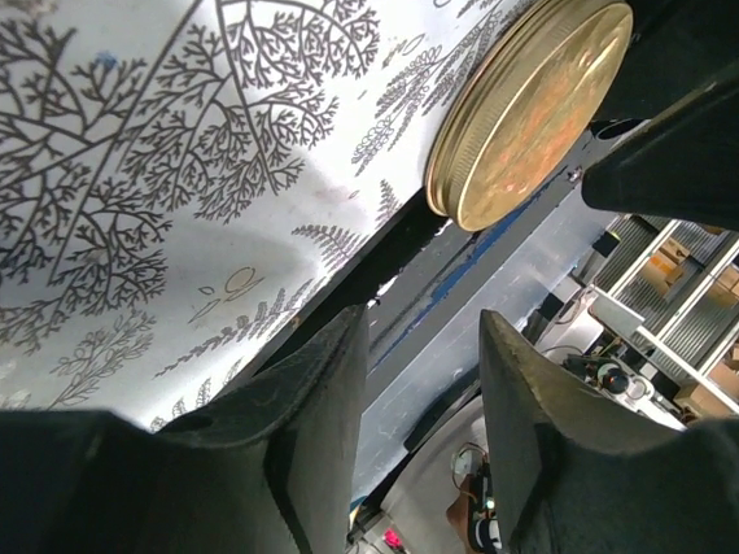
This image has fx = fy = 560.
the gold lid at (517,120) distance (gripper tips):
59 millimetres
